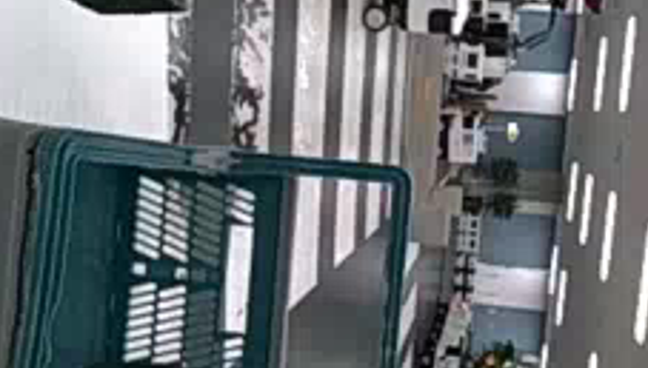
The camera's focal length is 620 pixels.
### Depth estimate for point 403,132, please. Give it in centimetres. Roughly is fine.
650

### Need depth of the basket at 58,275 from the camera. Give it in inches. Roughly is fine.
9

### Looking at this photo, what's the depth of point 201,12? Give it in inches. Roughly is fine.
87

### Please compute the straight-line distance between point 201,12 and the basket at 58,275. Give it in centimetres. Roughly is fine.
208

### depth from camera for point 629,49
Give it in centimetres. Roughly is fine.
759

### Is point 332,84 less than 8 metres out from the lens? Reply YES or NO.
YES

